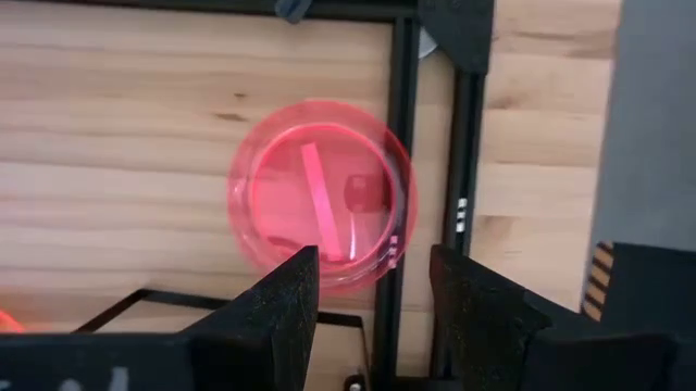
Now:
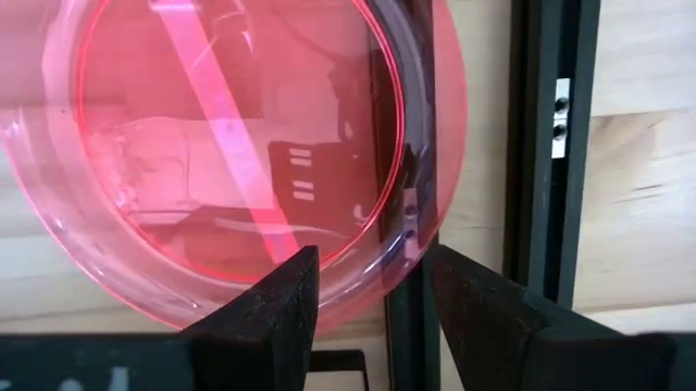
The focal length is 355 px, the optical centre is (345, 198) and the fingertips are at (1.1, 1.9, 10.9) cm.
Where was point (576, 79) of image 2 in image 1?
[468, 198]
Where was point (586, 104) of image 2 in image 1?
[472, 209]
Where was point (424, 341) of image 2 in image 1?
[393, 314]
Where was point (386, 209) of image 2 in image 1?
[382, 244]
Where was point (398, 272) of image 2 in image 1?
[382, 271]
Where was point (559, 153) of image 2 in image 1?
[460, 229]
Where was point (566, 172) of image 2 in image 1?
[463, 238]
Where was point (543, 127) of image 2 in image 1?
[453, 218]
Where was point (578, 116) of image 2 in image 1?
[468, 214]
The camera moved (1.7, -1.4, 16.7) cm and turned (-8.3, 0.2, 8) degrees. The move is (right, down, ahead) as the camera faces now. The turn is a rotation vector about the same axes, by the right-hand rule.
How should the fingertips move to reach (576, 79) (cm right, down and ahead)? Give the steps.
Same point in image 1: (468, 198)
Lens distortion: small
Corrected for the turn = (468, 198) rotated by (8.3, -0.2, -8) degrees = (464, 129)
Parallax in x = 464 - 576 = -112 px
Pixels from centre = 464 - 345 = 119 px
Depth = (focal length * move right - pixels from centre * move ahead) / parallax = (355 * 1.7 - 119 * 16.7) / (-112) = (603.5 - 1987.3) / (-112) = -1383.8 / (-112) = 12.4 cm
Right of the camera = (x - centre x) * depth / focal length = (576 - 345) * 12.4 / 355 = 8.1 cm
Down from the camera = (y - centre y) * depth / focal length = (79 - 198) * 12.4 / 355 = -4.2 cm
From the fingertips = (right, down, depth) - fingertips = (8.1, -4.2, 12.4) - (1.1, 1.9, 10.9) = (7.0, -6.1, 1.5) cm
Between the fingers? no
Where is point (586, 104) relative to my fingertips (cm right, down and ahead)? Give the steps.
Same point in image 1: (472, 209)
Lens distortion: small
Corrected for the turn = (472, 209) rotated by (8.3, -0.2, -8) degrees = (469, 140)
Parallax in x = 469 - 586 = -117 px
Pixels from centre = 469 - 345 = 124 px
Depth = (focal length * move right - pixels from centre * move ahead) / parallax = (355 * 1.7 - 124 * 16.7) / (-117) = (603.5 - 2070.8) / (-117) = -1467.3 / (-117) = 12.5 cm
Right of the camera ≈ 8.6 cm
Down from the camera ≈ -3.4 cm
From the fingertips = (right, down, depth) - fingertips = (8.6, -3.4, 12.5) - (1.1, 1.9, 10.9) = (7.5, -5.3, 1.6) cm
Between the fingers? no
